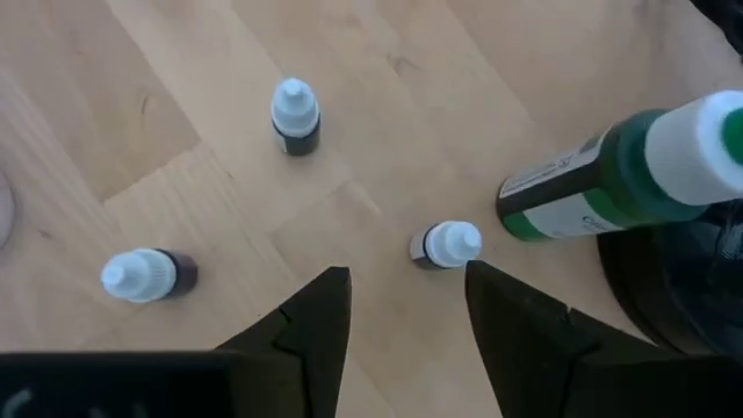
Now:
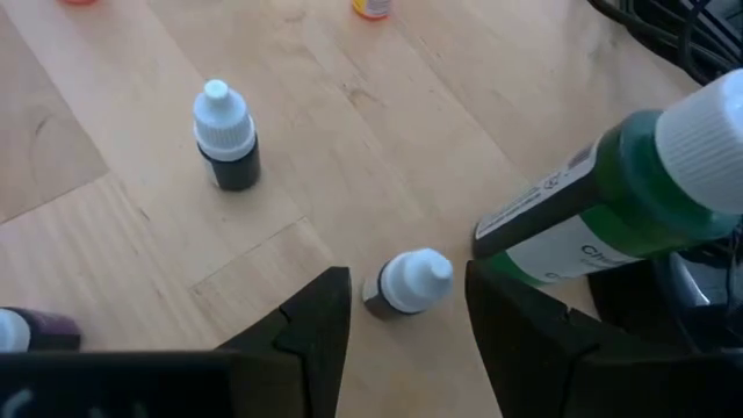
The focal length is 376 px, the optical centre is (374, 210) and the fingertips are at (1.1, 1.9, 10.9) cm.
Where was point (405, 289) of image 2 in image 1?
[444, 251]
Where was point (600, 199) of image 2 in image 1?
[599, 183]
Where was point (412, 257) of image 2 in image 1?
[449, 227]
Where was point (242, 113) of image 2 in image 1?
[311, 104]
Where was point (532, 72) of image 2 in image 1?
[570, 33]
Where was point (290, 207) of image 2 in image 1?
[344, 169]
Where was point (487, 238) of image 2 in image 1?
[508, 199]
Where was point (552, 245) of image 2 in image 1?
[560, 212]
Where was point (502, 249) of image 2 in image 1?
[520, 210]
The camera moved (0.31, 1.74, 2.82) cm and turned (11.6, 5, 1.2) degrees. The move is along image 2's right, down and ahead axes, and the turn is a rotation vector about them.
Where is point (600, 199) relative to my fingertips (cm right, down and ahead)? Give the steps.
Match in image 1: (599, 183)
Lens distortion: small
Without the rotation = (599, 183) rotated by (-11.6, -5, -1.2) degrees = (558, 255)
Parallax in y = 255 − 199 = 56 px
Pixels from centre = 255 − 210 = 45 px
Depth = (focal length × move down − pixels from centre × move ahead) / parallax = (376 × 1.74 − 45 × 2.82) / 56 = (654.24 − 126.9) / 56 = 527.34 / 56 = 9.4 cm
Right of the camera = (x − centre x) × depth / focal length = (600 − 374) × 9.4 / 376 = 5.7 cm
Down from the camera = (y − centre y) × depth / focal length = (199 − 210) × 9.4 / 376 = -0.3 cm
From the fingertips = (right, down, depth) − fingertips = (5.7, -0.3, 9.4) − (1.1, 1.9, 10.9) = (4.6, -2.2, -1.5) cm
Would closing now pinch that exact spot? no
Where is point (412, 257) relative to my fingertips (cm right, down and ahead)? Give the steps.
Match in image 1: (449, 227)
Lens distortion: small
Without the rotation = (449, 227) rotated by (-11.6, -5, -1.2) degrees = (418, 303)
Parallax in y = 303 − 257 = 46 px
Pixels from centre = 303 − 210 = 93 px
Depth = (focal length × move down − pixels from centre × move ahead) / parallax = (376 × 1.74 − 93 × 2.82) / 46 = (654.24 − 262.26) / 46 = 391.98 / 46 = 8.5 cm
Right of the camera = (x − centre x) × depth / focal length = (412 − 374) × 8.5 / 376 = 0.9 cm
Down from the camera = (y − centre y) × depth / focal length = (257 − 210) × 8.5 / 376 = 1.1 cm
From the fingertips = (right, down, depth) − fingertips = (0.9, 1.1, 8.5) − (1.1, 1.9, 10.9) = (-0.2, -0.8, -2.4) cm
Would closing now pinch that exact spot? maybe
